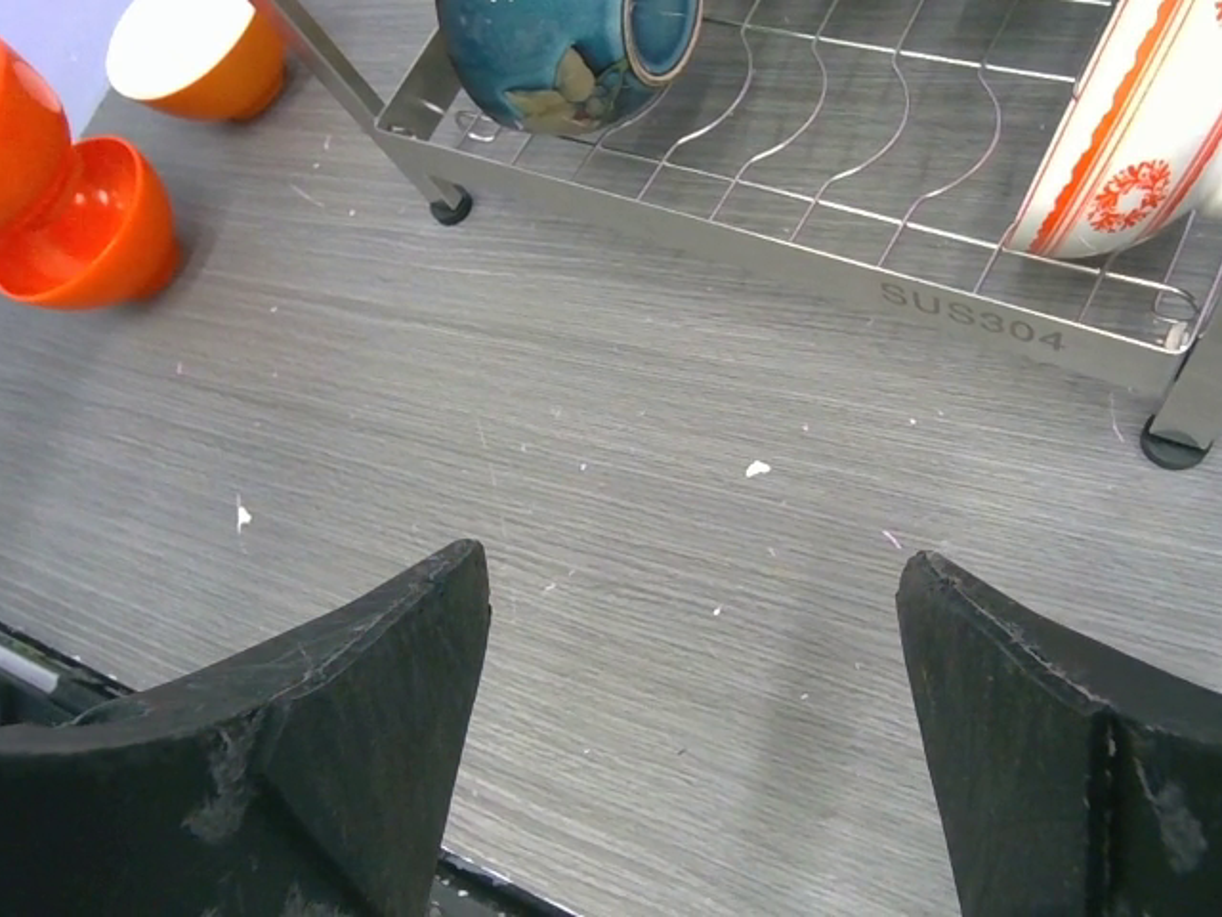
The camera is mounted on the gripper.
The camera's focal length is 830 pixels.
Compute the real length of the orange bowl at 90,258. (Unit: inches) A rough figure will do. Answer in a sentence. The span of the orange bowl at 90,258 along its longest direction is 4 inches.
